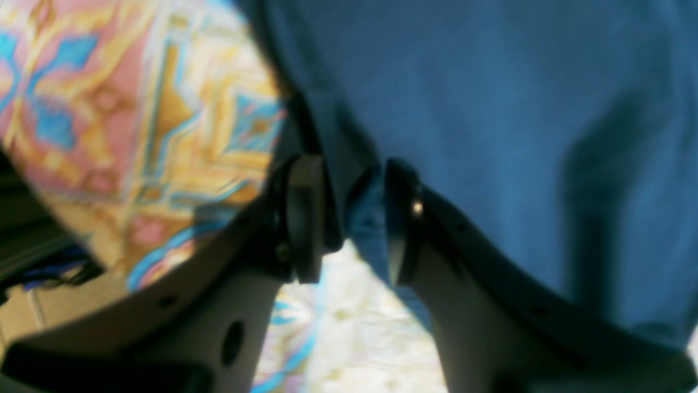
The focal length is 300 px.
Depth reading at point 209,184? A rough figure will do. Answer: 13 cm
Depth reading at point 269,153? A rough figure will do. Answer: 13 cm
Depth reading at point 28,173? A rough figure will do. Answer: 11 cm
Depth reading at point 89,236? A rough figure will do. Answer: 12 cm
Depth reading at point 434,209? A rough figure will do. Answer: 8 cm
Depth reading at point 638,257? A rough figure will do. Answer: 16 cm
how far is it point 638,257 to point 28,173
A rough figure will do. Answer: 29 cm
